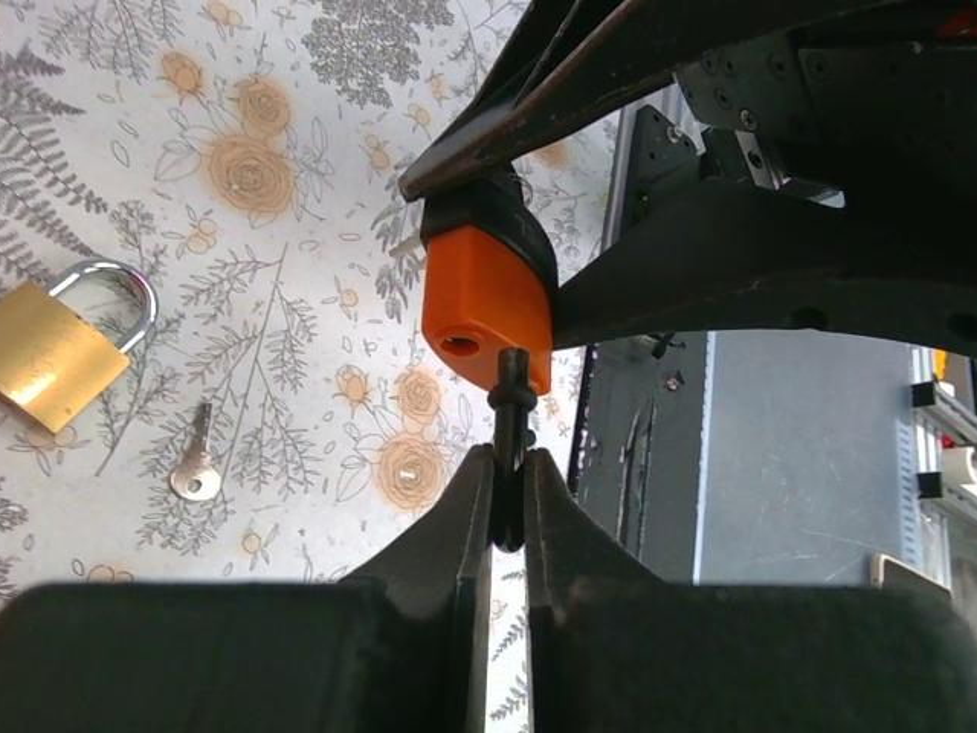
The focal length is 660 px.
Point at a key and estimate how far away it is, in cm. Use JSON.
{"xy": [196, 480], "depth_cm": 28.4}
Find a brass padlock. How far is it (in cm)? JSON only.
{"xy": [29, 350], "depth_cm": 24.2}
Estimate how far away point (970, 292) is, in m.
0.121
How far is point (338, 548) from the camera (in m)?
0.317
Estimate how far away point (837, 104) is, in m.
0.135
